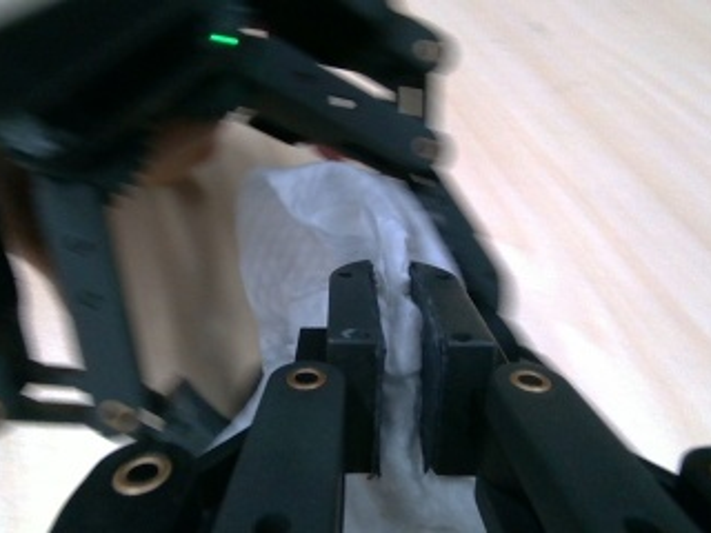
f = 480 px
Question: Could you estimate how far the point at (636, 323) is from the camera? Spell it out.
Answer: One hundred fifty-eight millimetres.

Question: Using depth, how far is the crumpled white wipe at (305, 234) from the point at (194, 23)? Spell it out.
Answer: Forty-eight millimetres.

Question: the depth at the point at (416, 34)? Spell it out.
Answer: One hundred nine millimetres.

Question: checking depth order, the point at (703, 107) or the crumpled white wipe at (305, 234) nearer the camera?
Answer: The crumpled white wipe at (305, 234).

Question: which one closer to camera, the point at (194, 345) or the point at (285, 383)?
Answer: The point at (285, 383).

Question: Estimate how far from the lens the point at (636, 109) is. Spell it out.
Answer: Two hundred sixteen millimetres.

